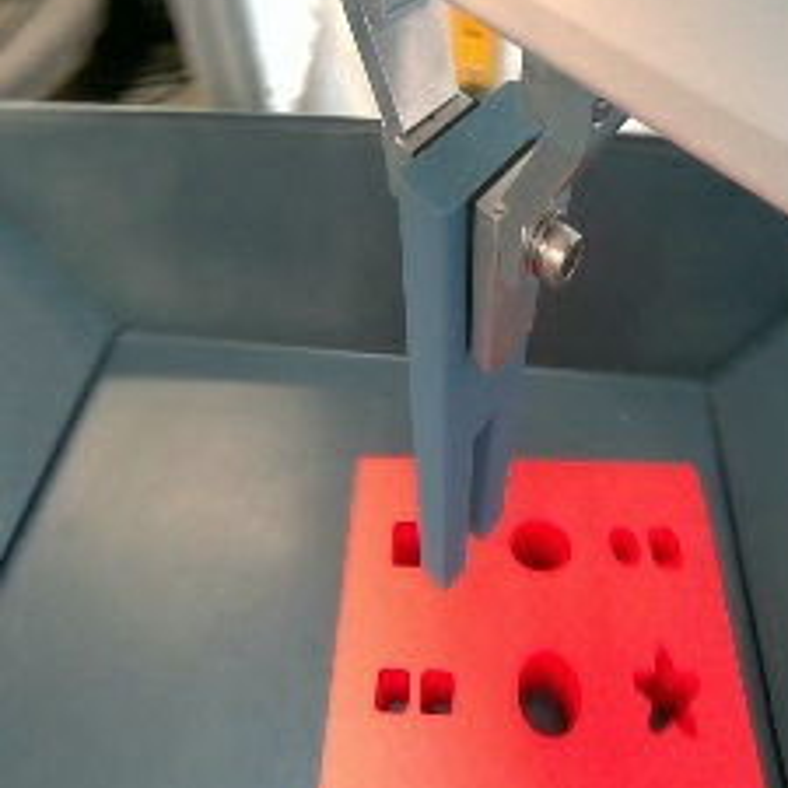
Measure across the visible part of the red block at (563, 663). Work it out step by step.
Real size: about 22.6 cm
Edges: (337, 663), (737, 663)
Size in pixels = 737 - 337 = 400 px
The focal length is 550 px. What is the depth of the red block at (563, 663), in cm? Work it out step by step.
Depth = focal length * real size / size in pixels = 550 * 22.6 / 400 = 31.1 cm
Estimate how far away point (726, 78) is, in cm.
6.5
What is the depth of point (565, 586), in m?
0.33
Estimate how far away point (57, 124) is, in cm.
39.0
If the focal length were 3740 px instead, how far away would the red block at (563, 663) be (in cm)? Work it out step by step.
Depth = focal length * real size / size in pixels = 3740 * 22.6 / 400 = 211.3 cm
